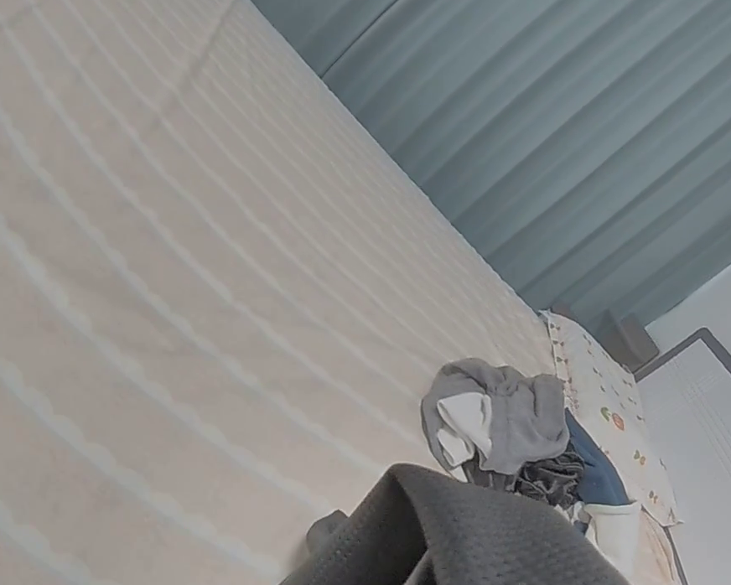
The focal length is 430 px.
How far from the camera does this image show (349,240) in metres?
0.786

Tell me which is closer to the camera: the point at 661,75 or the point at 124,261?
the point at 124,261

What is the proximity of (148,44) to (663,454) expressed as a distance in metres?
1.576

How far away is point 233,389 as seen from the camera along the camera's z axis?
1.351ft

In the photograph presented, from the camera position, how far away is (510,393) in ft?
2.002

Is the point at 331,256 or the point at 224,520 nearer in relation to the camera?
the point at 224,520

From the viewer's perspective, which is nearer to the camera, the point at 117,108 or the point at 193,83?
the point at 117,108

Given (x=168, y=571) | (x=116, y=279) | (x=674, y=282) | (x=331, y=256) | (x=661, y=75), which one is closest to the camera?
(x=168, y=571)

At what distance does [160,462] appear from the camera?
1.049 ft

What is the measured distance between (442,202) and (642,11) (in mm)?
1084

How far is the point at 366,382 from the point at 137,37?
676 millimetres

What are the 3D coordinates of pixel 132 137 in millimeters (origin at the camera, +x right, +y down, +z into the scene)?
(-299, -186, 523)

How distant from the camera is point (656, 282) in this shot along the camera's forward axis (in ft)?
5.098

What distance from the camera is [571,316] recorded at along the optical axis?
1705 millimetres

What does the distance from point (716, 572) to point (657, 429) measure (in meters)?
0.542

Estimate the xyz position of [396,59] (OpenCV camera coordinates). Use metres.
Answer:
(0.079, -0.889, 1.562)

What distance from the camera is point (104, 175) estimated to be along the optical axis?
0.455 meters

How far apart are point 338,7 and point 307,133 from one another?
950 millimetres

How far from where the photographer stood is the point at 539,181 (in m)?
1.560

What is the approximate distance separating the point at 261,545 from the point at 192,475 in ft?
0.248

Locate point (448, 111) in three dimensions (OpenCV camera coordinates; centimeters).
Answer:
(29.2, -69.2, 157.4)

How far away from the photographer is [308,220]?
0.720 m

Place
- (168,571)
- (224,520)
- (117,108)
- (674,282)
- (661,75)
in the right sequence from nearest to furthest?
(168,571), (224,520), (117,108), (661,75), (674,282)
